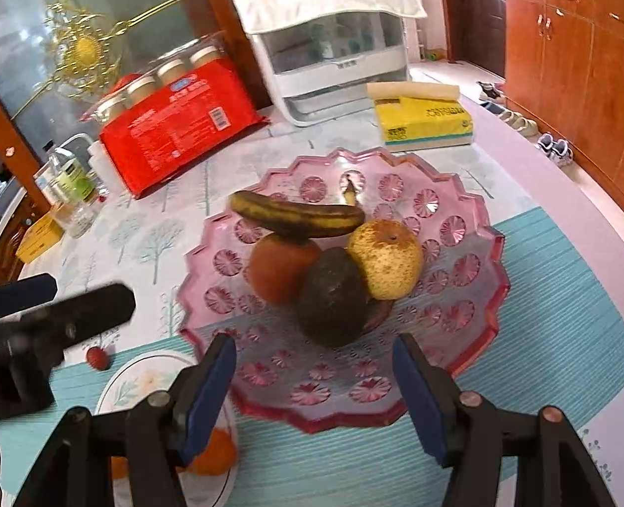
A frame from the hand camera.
distance from camera to the spot at x=402, y=161:
11.4 in.
the spot at x=530, y=296 distance to camera:
9.1 in.
the spot at x=558, y=128 vs the spot at x=170, y=129 farther:
The spot at x=558, y=128.
the spot at x=315, y=236 depth from viewpoint:
10.2 in.
